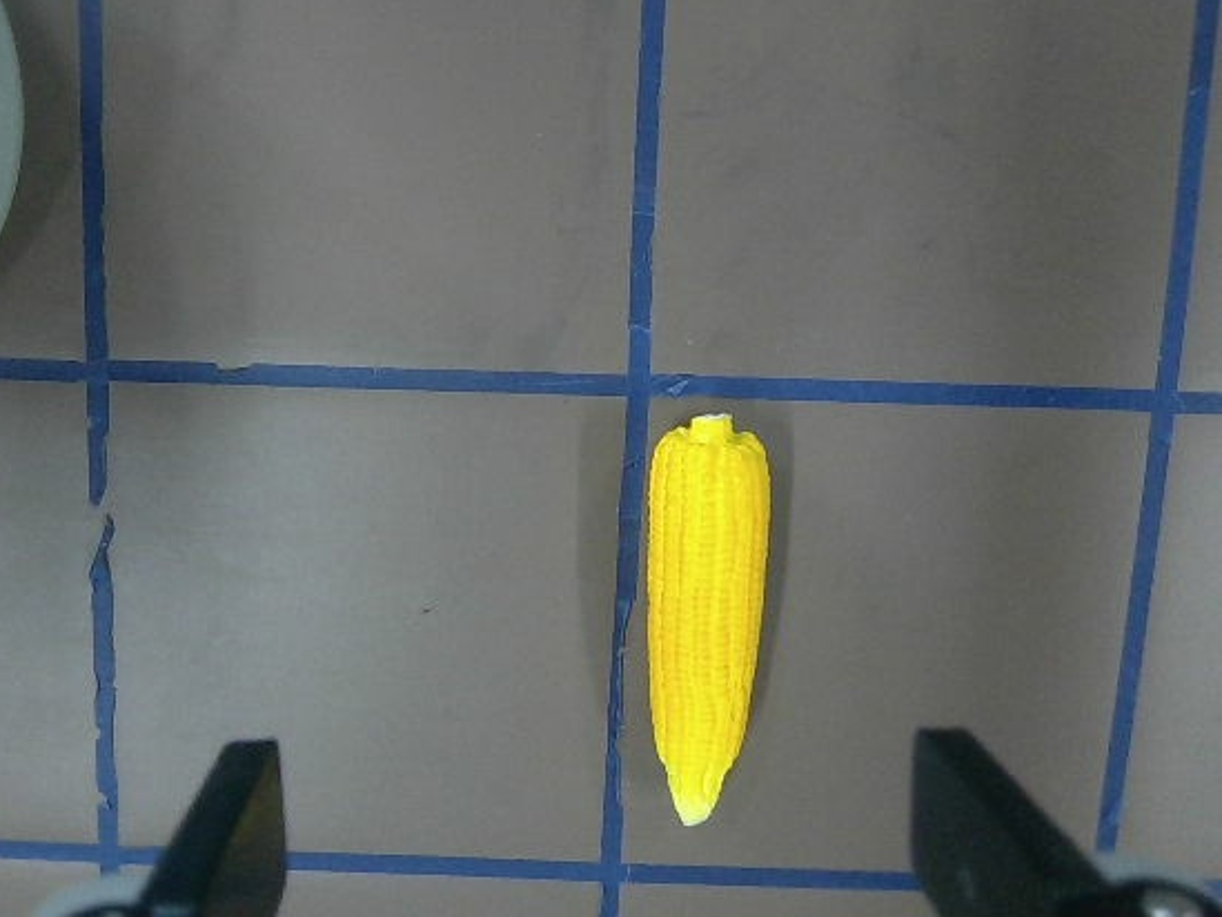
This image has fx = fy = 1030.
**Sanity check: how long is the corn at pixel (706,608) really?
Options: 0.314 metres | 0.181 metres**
0.181 metres

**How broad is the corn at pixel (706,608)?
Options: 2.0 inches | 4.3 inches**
2.0 inches

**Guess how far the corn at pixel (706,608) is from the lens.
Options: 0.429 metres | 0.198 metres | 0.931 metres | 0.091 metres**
0.429 metres

